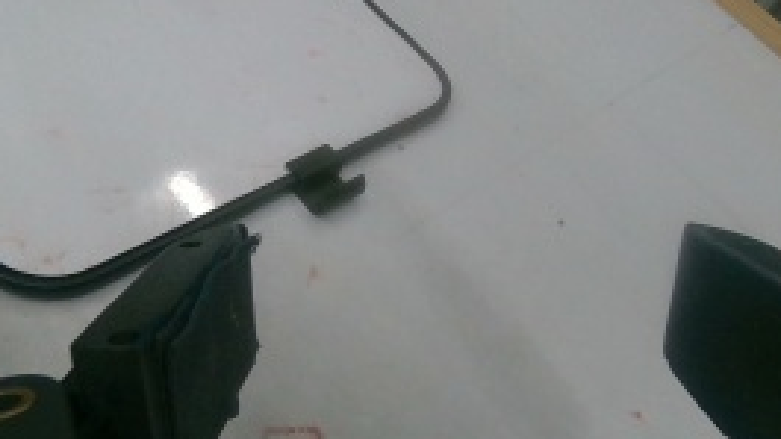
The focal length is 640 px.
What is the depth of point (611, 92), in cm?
27.8
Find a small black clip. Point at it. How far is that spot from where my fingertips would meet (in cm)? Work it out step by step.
Where the fingertips would meet: at (462, 284), depth ≈ 11.2 cm
Small black clip: at (322, 192), depth ≈ 18.7 cm
Ahead = object depth - fingertip depth = 18.7 - 11.2 = 7.5 cm
Right of the fingertips ≈ -3.5 cm
Down from the fingertips ≈ -2.2 cm
Total distance = sqrt(ahead^2 + right^2 + down^2) = sqrt(7.5^2 + (-3.5)^2 + (-2.2)^2) = 8.6 cm
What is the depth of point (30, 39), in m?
0.182
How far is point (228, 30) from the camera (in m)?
0.212
